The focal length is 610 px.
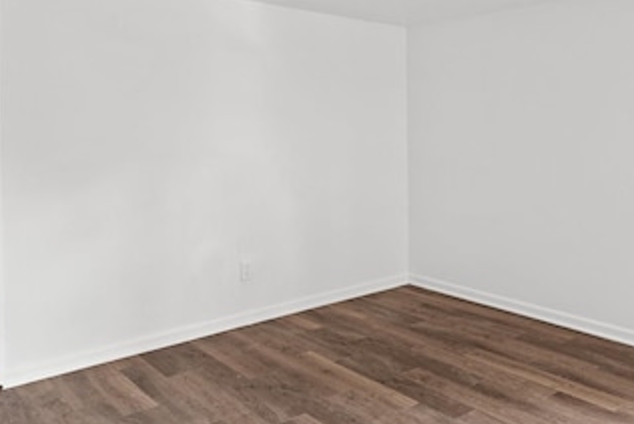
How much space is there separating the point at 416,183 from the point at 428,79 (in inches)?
35.9

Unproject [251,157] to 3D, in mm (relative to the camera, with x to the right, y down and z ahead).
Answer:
(-441, -397, 4398)

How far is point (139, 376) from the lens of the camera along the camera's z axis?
11.9ft

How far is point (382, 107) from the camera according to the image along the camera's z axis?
511 cm

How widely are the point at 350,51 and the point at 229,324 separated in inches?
89.3

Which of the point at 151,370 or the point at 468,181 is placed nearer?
the point at 151,370

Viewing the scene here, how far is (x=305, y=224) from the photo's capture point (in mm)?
4741

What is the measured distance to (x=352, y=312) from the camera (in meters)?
4.66

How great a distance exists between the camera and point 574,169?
157 inches

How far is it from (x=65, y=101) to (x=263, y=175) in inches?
54.8

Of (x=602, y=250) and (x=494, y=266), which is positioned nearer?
(x=602, y=250)

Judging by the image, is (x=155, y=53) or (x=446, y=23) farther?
(x=446, y=23)

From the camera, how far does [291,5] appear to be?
434 cm

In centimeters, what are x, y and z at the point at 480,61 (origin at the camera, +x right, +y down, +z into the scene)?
(127, -117, 453)

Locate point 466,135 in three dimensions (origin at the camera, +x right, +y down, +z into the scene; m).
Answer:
(1.20, -0.61, 4.73)

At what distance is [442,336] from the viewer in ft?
13.3

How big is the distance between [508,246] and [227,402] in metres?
2.36

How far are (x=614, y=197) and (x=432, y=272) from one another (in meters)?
1.82

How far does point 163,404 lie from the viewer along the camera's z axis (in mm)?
3251

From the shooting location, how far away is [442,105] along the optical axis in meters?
4.90

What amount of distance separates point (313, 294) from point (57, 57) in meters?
2.43
